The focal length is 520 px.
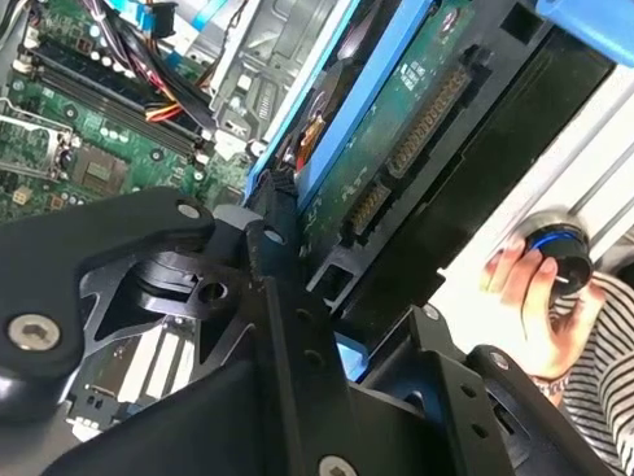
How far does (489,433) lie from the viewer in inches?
3.33

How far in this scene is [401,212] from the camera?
0.117 meters

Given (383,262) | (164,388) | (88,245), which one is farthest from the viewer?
(164,388)

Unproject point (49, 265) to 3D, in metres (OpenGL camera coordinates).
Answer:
(-0.040, -0.004, -0.074)

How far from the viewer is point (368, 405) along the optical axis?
0.282ft

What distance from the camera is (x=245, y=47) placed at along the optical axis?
10.35 inches

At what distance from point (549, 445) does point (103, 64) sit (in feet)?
1.294

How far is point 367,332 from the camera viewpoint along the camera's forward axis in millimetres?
129

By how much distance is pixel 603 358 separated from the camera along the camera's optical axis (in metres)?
0.731

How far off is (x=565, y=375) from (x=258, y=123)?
1.399ft

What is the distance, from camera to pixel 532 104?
4.12 inches

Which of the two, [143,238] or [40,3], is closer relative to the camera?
[143,238]

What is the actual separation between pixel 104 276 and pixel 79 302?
1.5 cm

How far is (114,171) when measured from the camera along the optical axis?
1.425 feet

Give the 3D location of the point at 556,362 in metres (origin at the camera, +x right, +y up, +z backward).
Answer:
(0.228, -0.119, -0.498)

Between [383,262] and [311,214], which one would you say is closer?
[383,262]

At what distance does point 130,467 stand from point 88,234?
43 mm

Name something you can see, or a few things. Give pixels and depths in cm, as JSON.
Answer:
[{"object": "disk", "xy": [427, 116], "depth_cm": 11.4}]
